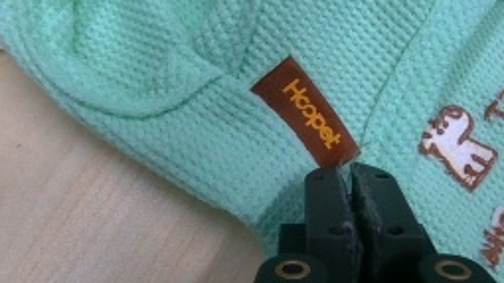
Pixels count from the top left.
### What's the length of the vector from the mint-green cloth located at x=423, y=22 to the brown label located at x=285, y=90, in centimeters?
approximately 4.1 centimeters

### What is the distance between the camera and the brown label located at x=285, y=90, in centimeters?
approximately 9.8 centimeters

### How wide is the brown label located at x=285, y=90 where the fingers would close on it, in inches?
approximately 0.4 inches

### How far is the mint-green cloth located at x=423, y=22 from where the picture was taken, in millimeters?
approximately 109 millimeters

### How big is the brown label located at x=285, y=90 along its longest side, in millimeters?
approximately 27 millimeters

